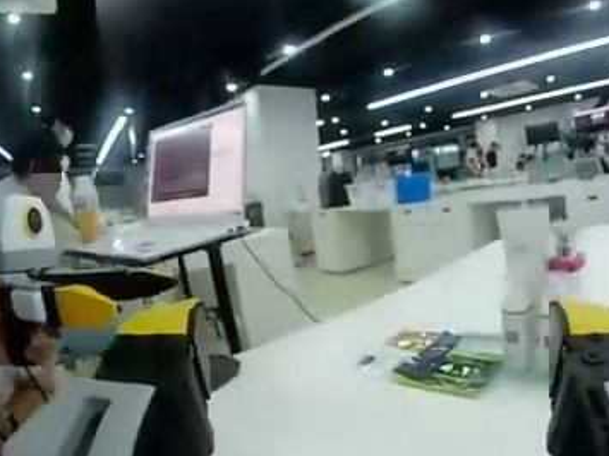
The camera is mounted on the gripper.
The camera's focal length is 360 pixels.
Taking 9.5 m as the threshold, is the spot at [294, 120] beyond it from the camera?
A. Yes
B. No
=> B.
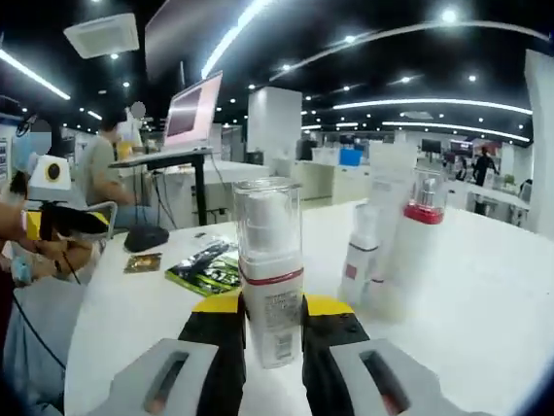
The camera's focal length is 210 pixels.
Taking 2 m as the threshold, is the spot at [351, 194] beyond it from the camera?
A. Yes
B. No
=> A.
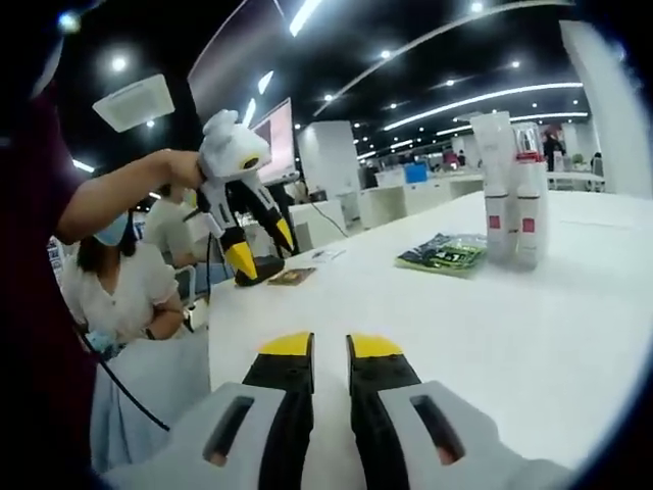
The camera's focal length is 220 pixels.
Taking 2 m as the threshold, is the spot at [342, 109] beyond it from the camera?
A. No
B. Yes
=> B.
